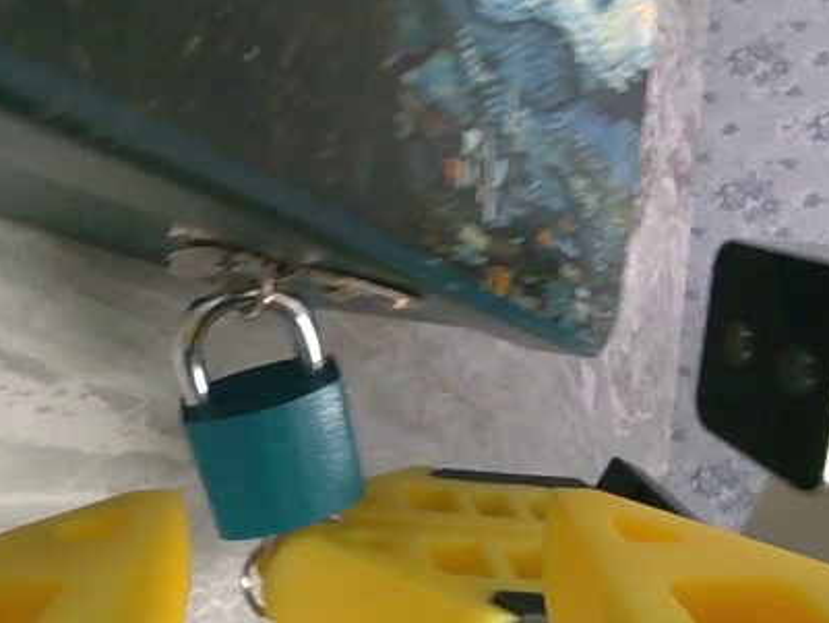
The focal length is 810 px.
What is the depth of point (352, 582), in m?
0.126
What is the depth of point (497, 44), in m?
0.113
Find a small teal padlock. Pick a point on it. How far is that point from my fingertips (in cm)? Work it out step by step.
Where the fingertips would meet: pixel (364, 534), depth: about 9.3 cm
Small teal padlock: pixel (271, 439), depth: about 12.0 cm
Ahead = object depth - fingertip depth = 12.0 - 9.3 = 2.7 cm
Right of the fingertips: about -1.3 cm
Down from the fingertips: about -0.4 cm
Distance = sqrt(ahead^2 + right^2 + down^2) = sqrt(2.7^2 + (-1.3)^2 + (-0.4)^2) = 3.0 cm
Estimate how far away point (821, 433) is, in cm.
14.0
